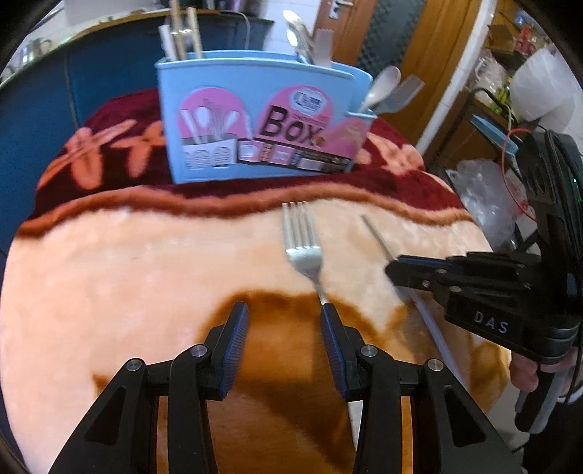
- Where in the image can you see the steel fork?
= 302,252
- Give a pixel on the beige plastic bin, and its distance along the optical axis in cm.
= not visible
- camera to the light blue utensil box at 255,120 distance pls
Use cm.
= 14.6
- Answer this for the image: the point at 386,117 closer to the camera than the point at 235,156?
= no
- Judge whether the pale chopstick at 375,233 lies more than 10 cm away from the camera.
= yes
